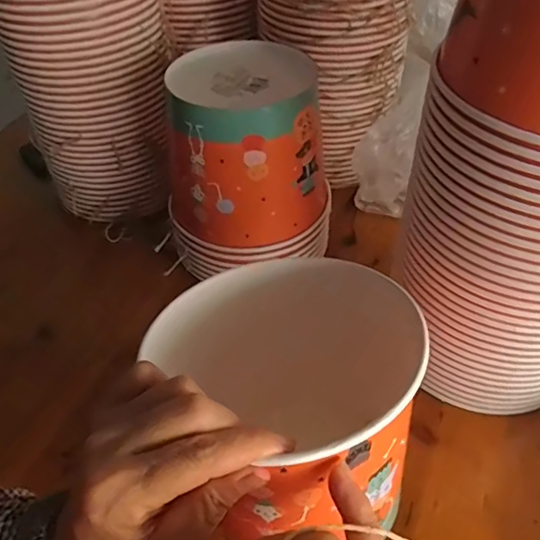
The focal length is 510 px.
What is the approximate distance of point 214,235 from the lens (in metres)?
0.48

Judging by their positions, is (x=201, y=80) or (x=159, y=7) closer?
(x=201, y=80)

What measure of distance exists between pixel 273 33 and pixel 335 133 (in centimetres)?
12.7

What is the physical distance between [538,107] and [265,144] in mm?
215

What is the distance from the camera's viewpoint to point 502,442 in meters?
0.40

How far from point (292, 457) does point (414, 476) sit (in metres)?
0.20

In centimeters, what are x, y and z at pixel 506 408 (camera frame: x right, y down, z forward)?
(18.7, 10.9, 40.7)

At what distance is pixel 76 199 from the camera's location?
0.58 meters

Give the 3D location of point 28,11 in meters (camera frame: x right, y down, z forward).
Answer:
(-0.214, -0.230, 0.457)

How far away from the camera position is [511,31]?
0.24 m

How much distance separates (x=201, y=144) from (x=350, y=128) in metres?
0.23

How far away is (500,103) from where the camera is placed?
0.853 feet

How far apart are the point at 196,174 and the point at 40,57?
0.20 meters

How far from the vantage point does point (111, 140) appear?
52.6 cm

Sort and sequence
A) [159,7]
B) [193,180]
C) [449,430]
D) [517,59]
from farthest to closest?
[159,7], [193,180], [449,430], [517,59]

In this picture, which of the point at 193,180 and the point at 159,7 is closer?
the point at 193,180

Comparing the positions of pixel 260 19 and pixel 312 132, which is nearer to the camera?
pixel 312 132

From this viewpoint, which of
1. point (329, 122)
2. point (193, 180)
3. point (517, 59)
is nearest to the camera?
point (517, 59)

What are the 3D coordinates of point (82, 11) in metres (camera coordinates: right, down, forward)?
(-0.171, -0.236, 0.469)

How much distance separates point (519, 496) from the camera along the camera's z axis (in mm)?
367

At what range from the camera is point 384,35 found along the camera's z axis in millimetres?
517

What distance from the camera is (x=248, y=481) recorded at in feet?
0.73

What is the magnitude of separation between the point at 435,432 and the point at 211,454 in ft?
0.83
